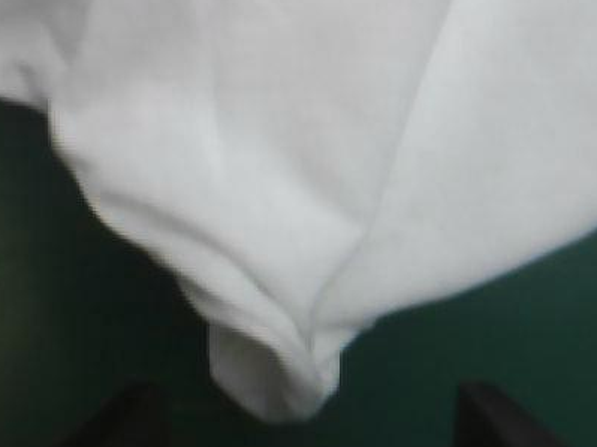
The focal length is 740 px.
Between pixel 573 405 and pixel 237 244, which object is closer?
pixel 237 244

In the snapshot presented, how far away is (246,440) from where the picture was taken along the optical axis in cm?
15.6

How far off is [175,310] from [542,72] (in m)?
0.085

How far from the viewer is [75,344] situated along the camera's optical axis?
14.9 cm

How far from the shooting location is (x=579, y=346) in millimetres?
158

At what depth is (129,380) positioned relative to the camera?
0.151 m

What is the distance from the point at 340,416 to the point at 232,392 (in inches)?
0.98

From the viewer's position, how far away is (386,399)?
0.516 feet

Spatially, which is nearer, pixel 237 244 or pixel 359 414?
pixel 237 244

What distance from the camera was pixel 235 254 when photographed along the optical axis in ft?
0.393

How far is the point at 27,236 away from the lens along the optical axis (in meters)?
0.144

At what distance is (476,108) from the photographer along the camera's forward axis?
0.140 meters

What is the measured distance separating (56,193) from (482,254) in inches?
3.30

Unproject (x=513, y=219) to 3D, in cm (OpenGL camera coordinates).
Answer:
(4.3, 0.1, -14.6)

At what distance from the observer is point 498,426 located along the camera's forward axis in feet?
0.321

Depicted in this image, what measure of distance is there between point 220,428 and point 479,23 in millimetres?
96

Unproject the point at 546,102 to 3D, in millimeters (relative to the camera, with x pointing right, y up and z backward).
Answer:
(48, 23, -143)

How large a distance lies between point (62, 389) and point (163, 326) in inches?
0.95

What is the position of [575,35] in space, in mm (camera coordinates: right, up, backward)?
(52, 36, -141)

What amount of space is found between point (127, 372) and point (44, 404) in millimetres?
18
